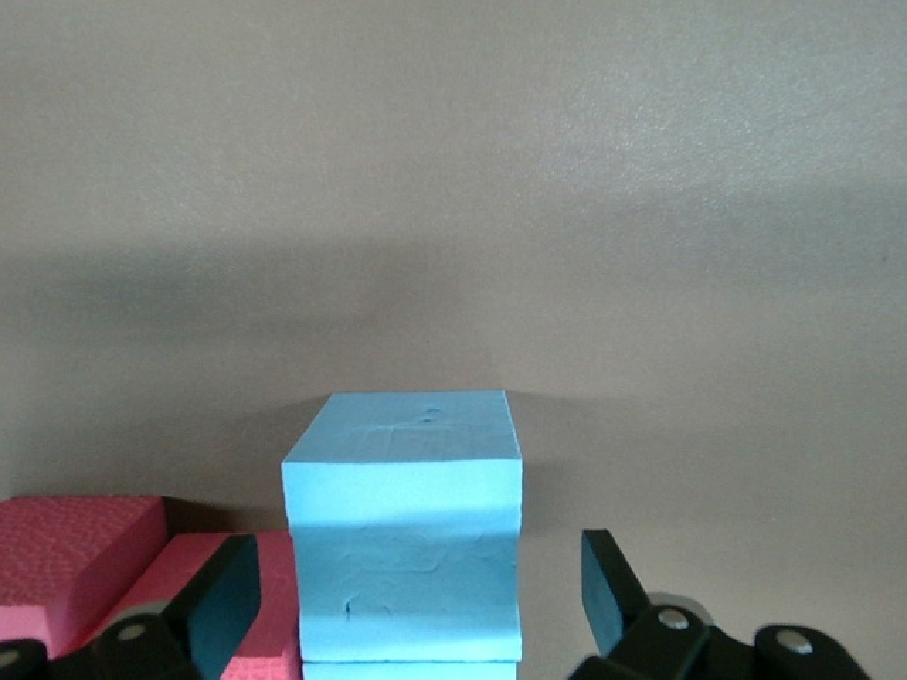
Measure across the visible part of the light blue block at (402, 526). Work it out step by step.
Real size ≈ 5.9 cm
Opposite edges: (291, 526), (519, 526)
Apparent size = 519 − 291 = 228 px
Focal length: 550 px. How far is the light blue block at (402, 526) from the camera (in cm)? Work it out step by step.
Depth = focal length × real size ÷ apparent size = 550 × 5.9 ÷ 228 = 14.2 cm
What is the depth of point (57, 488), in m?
0.206
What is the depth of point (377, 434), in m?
0.158
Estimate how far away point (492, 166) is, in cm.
17.6
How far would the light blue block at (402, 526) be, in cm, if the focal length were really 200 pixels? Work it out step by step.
Depth = focal length × real size ÷ apparent size = 200 × 5.9 ÷ 228 = 5.2 cm
